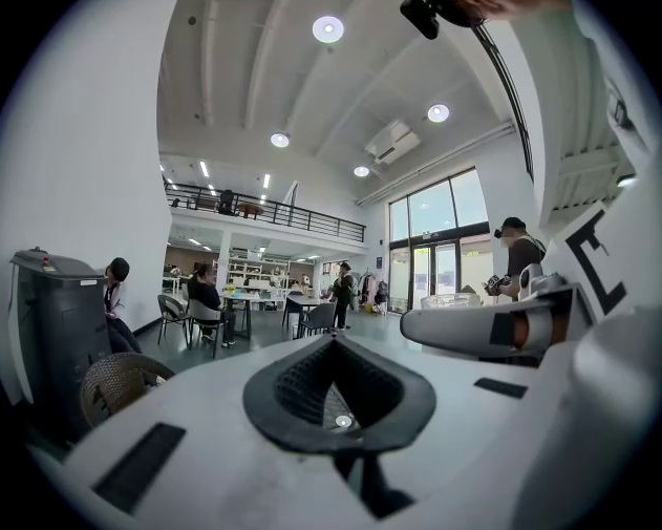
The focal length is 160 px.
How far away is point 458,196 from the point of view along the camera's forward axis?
3.570 m

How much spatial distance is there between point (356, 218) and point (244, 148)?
5035 mm

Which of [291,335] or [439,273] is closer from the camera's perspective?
[291,335]

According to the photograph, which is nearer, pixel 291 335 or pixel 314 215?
pixel 291 335

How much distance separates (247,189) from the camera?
20.896 feet

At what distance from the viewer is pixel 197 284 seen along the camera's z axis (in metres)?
1.522

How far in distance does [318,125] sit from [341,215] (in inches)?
134.40

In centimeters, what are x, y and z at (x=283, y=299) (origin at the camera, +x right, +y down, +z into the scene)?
(-152.5, 112.5, 494.9)

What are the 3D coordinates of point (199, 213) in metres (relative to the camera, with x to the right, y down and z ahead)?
(-3.637, -1.413, 3.536)

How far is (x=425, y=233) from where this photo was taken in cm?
448.2

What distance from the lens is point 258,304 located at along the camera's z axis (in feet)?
15.007

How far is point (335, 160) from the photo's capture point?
5.281m

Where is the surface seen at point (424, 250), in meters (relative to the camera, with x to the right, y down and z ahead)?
(2.958, -0.459, 4.579)

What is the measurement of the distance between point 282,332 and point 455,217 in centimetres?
524.0

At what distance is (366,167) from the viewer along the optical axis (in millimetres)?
4637

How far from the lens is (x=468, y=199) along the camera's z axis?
333.5 centimetres

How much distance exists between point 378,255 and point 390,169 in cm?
319.1

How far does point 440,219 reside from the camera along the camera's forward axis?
161.25 inches

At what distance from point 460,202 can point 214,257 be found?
9421 millimetres

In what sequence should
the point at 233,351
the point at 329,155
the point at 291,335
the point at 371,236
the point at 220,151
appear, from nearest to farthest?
the point at 233,351 < the point at 291,335 < the point at 220,151 < the point at 329,155 < the point at 371,236

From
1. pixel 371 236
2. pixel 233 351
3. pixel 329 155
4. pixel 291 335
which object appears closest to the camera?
pixel 233 351

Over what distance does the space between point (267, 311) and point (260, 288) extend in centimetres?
73.1
